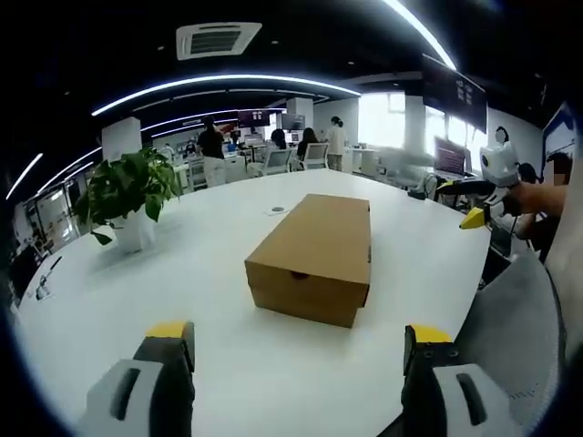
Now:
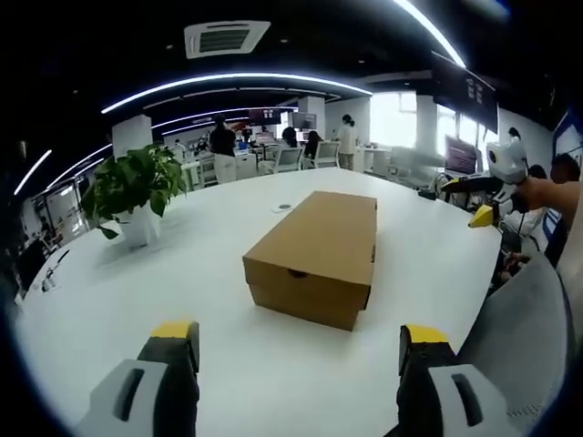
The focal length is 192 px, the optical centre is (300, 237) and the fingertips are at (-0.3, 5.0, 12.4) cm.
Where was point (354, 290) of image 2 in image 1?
[353, 289]
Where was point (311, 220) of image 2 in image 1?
[308, 223]
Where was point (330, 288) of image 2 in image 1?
[330, 288]
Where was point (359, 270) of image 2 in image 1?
[357, 270]
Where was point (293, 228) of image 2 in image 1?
[292, 232]
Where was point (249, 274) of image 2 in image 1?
[251, 277]
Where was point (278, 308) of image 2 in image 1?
[279, 309]
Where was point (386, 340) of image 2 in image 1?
[385, 336]
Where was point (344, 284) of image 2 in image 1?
[344, 284]
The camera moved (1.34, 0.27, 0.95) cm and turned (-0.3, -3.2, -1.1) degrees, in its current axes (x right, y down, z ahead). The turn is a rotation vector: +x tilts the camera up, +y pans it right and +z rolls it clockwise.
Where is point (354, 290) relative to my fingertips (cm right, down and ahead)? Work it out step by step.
Match in image 1: (353, 289)
Lens distortion: small
Corrected for the turn = (353, 289) rotated by (0.3, 3.2, 1.1) degrees = (364, 290)
Shift in x = 364 - 354 = 10 px
Pixels from centre = 364 - 300 = 64 px
Depth = (focal length × move right - pixels from centre × move ahead) / shift = (192 × 1.34 - 64 × 0.95) / 10 = (257.28 - 60.8) / 10 = 196.48 / 10 = 19.6 cm
Right of the camera ≈ 5.7 cm
Down from the camera ≈ 5.7 cm
Offset = (right, down, depth) - fingertips = (5.7, 5.7, 19.6) - (-0.3, 5.0, 12.4) = (6.0, 0.7, 7.2) cm
Between the fingers? no
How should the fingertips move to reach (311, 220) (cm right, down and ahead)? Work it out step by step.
Match in image 1: (308, 223)
Lens distortion: small
Corrected for the turn = (308, 223) rotated by (0.3, 3.2, 1.1) degrees = (319, 222)
Shift in x = 319 - 311 = 8 px, too small to triangulate
Depth ≈ 31.7 cm
Right of the camera ≈ 1.7 cm
Down from the camera ≈ -2.7 cm
Offset = (right, down, depth) - fingertips = (1.7, -2.7, 31.7) - (-0.3, 5.0, 12.4) = (2.0, -7.7, 19.3) cm
Between the fingers? no
